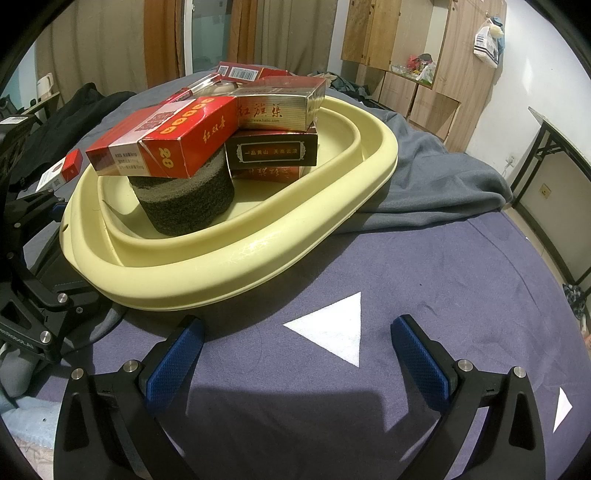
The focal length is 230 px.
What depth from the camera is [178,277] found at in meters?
0.08

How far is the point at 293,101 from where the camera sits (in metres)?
0.10

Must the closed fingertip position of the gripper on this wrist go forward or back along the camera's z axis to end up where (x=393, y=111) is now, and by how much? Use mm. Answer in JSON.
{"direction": "forward", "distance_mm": 1215}

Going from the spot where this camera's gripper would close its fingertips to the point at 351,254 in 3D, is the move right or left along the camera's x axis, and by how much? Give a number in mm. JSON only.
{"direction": "right", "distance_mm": 30}

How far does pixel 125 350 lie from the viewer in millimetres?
90

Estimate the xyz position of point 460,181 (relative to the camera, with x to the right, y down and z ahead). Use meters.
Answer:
(0.133, -0.058, 0.146)

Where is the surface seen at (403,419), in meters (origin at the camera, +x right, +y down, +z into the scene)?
(0.048, 0.077, 0.075)

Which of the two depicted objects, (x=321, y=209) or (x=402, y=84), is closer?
(x=321, y=209)

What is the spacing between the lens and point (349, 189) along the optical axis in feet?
0.32

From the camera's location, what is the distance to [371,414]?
3.15 inches

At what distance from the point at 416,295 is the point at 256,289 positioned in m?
0.09

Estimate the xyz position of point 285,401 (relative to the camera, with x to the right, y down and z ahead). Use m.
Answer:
(-0.006, 0.066, 0.086)

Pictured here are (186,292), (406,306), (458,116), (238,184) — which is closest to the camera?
(186,292)

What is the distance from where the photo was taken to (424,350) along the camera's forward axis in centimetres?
7.6

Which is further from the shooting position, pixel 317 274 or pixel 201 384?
pixel 317 274

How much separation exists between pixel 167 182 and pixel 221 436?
0.13m

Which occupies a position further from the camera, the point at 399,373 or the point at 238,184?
the point at 238,184

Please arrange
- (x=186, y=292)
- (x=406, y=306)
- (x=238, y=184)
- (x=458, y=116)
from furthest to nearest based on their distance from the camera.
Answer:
(x=458, y=116)
(x=238, y=184)
(x=406, y=306)
(x=186, y=292)

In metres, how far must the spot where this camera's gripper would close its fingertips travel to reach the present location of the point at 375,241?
0.07

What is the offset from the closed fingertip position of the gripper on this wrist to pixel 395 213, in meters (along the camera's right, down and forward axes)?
(0.063, -0.062, 0.011)

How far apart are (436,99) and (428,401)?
5.287ft

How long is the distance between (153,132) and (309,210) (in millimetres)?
89

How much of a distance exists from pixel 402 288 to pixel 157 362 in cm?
12.4

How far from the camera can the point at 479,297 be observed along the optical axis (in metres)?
0.11

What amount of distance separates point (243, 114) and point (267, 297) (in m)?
0.10

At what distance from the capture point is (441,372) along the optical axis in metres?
0.06

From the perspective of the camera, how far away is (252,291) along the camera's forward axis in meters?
0.12
